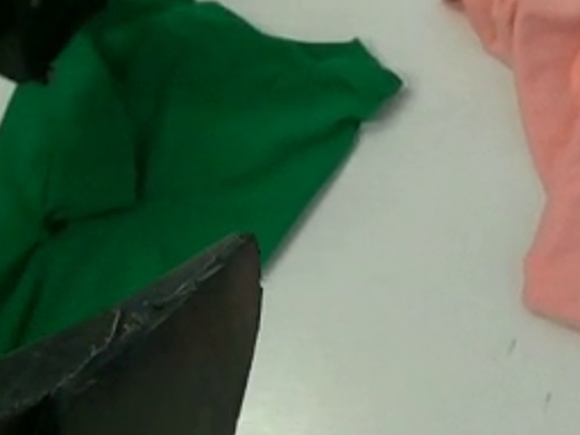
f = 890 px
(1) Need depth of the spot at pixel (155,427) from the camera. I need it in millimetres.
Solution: Roughly 105 millimetres from the viewpoint.
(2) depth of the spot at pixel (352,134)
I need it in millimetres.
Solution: Estimated at 565 millimetres.
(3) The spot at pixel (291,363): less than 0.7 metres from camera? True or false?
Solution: true
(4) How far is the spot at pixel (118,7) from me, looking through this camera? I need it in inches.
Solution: It's 24.2 inches away.
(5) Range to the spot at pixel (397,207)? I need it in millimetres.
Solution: It's about 551 millimetres away.
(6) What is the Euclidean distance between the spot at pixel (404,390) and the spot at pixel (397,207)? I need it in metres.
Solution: approx 0.112 metres
